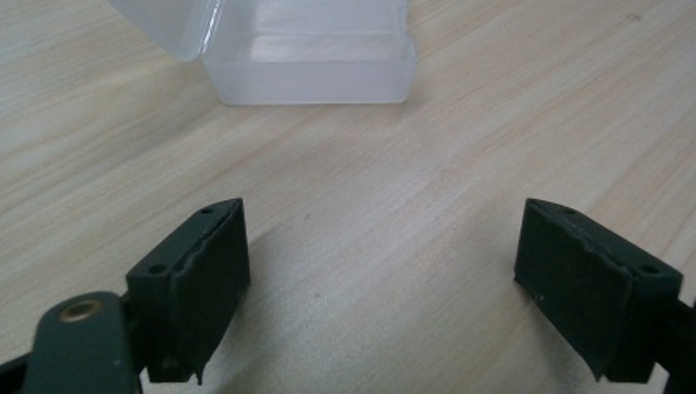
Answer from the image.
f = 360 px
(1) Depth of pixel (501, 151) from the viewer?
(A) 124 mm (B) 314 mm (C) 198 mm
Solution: (A)
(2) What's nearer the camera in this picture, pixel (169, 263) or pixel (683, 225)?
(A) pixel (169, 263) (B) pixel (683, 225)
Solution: (A)
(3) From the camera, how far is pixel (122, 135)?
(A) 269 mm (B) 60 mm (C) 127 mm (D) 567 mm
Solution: (C)
